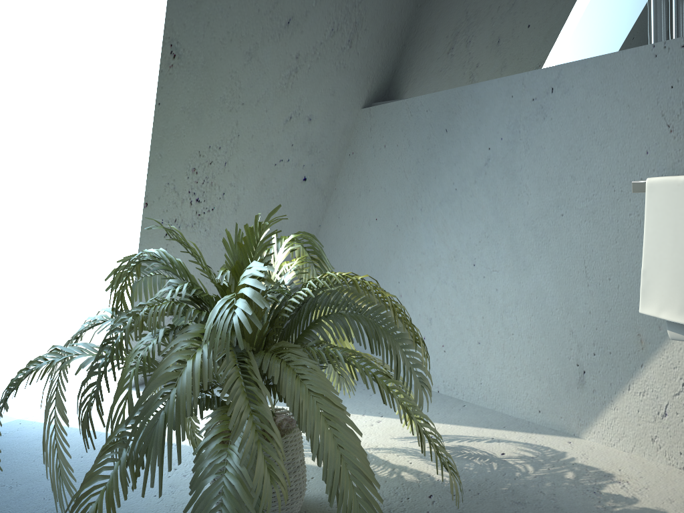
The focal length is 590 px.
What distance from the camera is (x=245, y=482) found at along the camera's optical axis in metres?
1.14

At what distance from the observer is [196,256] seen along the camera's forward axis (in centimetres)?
161

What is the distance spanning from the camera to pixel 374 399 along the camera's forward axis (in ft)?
8.22

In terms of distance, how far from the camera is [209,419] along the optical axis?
2.46 metres

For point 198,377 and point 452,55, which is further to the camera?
point 452,55

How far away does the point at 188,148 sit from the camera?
223cm

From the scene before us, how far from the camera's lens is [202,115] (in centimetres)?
217

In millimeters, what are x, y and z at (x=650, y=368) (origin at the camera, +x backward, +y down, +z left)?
(-1772, 335, -922)

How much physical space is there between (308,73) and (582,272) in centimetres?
126

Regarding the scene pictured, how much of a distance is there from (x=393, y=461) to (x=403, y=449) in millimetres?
83

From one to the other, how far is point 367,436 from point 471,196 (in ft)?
3.16

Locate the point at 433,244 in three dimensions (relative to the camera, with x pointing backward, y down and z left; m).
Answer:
(-2.39, -0.05, -0.37)

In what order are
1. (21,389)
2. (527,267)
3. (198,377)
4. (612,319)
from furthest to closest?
1. (21,389)
2. (527,267)
3. (612,319)
4. (198,377)

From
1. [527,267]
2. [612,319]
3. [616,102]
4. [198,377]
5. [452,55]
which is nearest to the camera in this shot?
[198,377]

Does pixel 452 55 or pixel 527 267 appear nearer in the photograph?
pixel 527 267

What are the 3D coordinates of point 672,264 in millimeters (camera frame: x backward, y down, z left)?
(-1473, 21, -823)

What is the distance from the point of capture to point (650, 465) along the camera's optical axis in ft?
5.86

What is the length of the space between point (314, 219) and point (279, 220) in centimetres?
145

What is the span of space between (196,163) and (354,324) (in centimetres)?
108

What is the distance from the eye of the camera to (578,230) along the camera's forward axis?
1.89 meters

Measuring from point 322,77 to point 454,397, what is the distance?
4.62ft

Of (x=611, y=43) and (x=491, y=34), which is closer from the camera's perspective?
(x=611, y=43)

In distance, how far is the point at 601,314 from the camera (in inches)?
73.5
